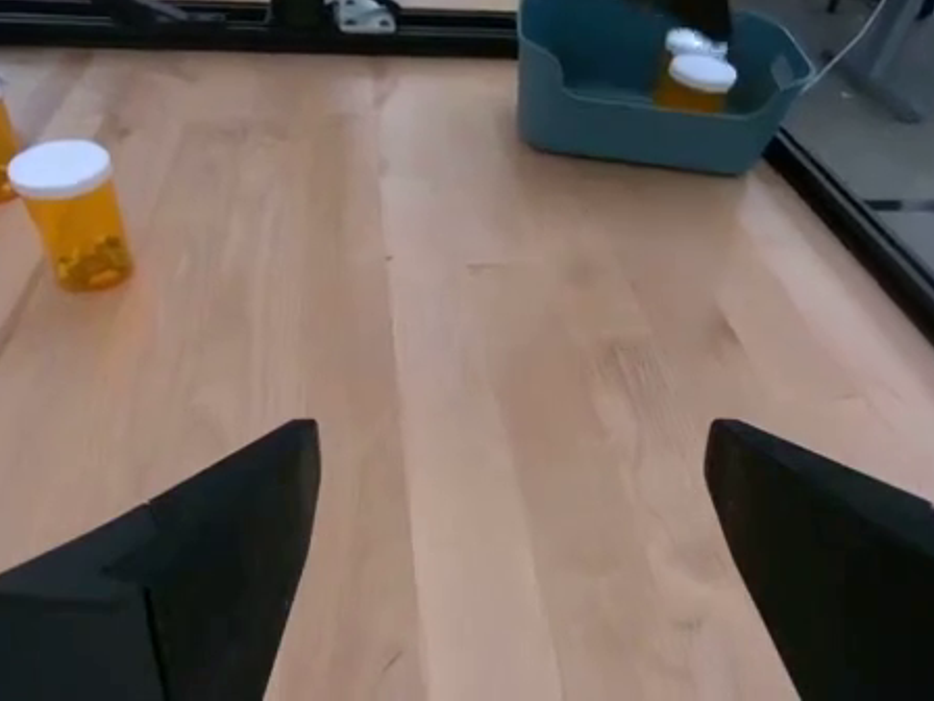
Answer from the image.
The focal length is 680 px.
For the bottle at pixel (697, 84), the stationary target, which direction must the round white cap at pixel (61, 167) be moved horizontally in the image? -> right
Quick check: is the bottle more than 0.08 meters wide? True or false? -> false
